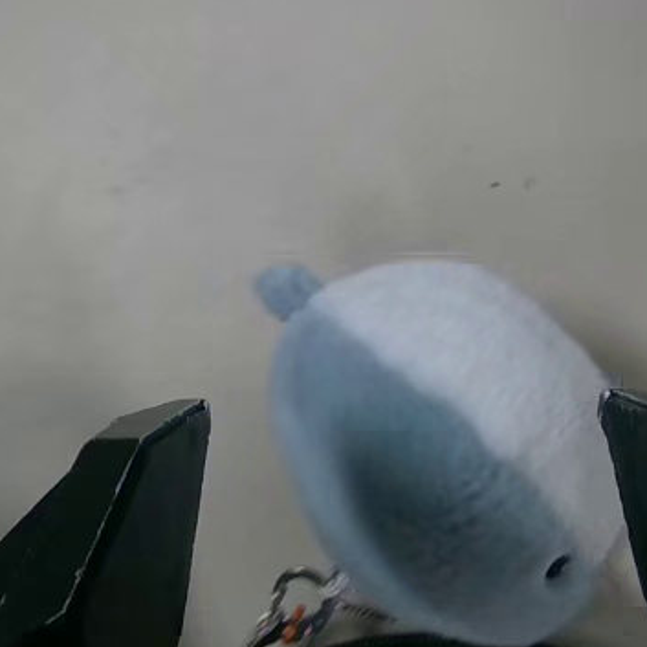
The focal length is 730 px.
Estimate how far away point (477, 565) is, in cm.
11.7
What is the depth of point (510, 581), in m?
0.12
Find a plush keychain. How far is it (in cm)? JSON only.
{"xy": [442, 442], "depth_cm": 11.8}
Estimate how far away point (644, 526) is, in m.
0.09
